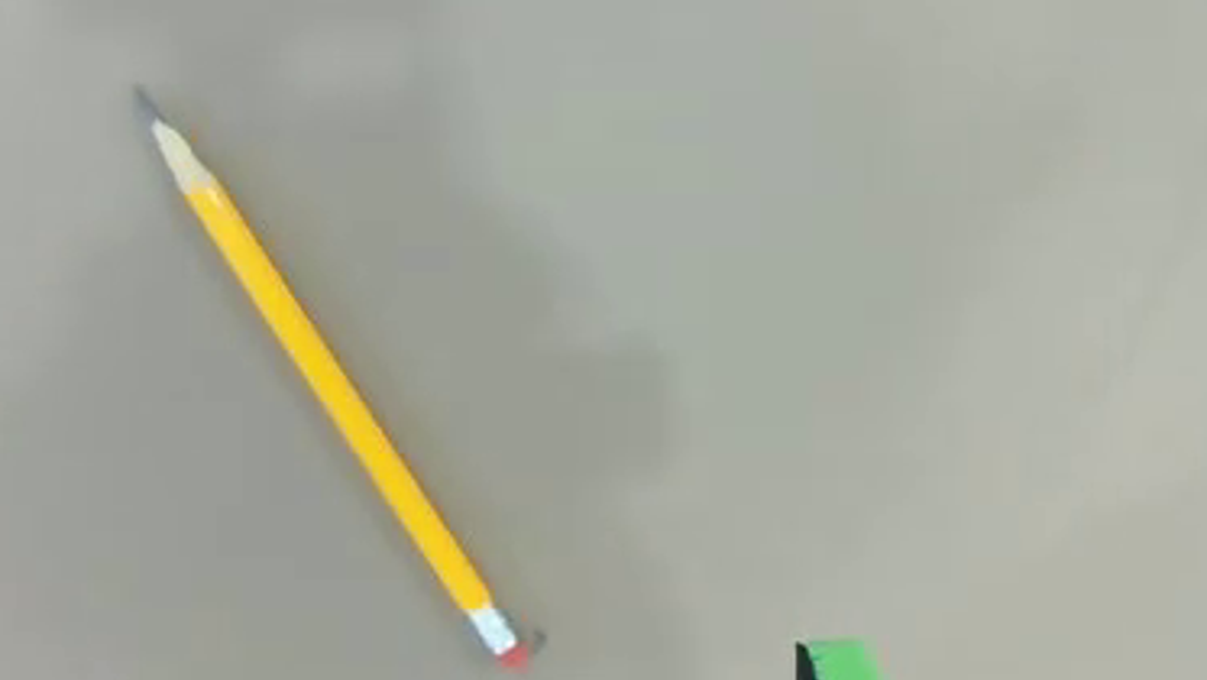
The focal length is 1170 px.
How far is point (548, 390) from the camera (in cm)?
27.4
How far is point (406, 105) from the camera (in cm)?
25.8
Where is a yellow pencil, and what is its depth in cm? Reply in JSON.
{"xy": [202, 189], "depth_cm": 25.3}
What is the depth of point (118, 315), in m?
0.263
